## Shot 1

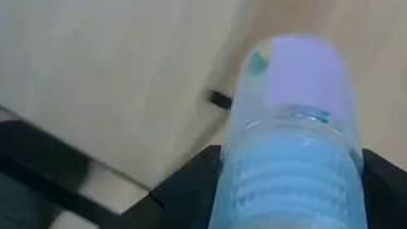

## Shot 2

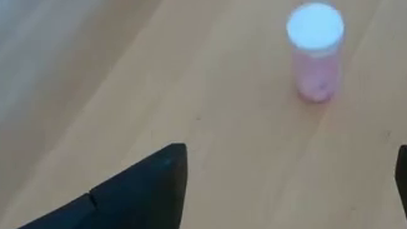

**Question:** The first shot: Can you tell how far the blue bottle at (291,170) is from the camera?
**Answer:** 76 mm.

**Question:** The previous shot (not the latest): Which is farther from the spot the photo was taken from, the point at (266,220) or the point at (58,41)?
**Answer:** The point at (58,41).

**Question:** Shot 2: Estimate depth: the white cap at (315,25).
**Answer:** 184 mm.

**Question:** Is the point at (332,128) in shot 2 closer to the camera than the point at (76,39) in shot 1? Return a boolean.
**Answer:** False

